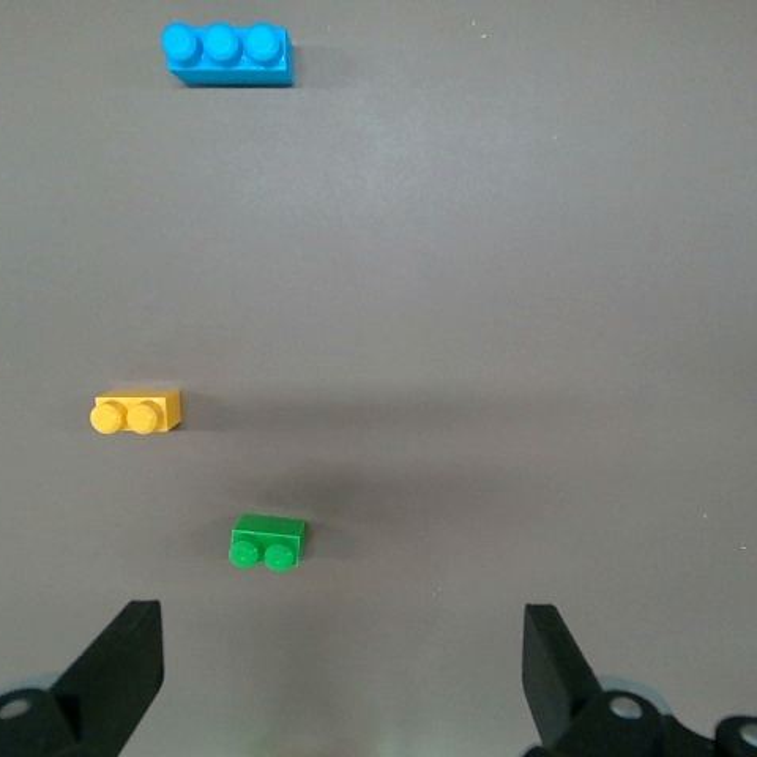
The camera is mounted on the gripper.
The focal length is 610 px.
approach-axis distance from fingertips to the small orange-yellow two-stud plastic block - 36.0 centimeters.
end effector to the green two-stud plastic brick axial - 38.2 centimeters.
L/R offset from the fingertips to the small orange-yellow two-stud plastic block - Left by 20.3 centimeters.
tool-frame up/down offset to the small orange-yellow two-stud plastic block - Up by 0.9 centimeters.
the green two-stud plastic brick sideways correction - Left by 9.7 centimeters.
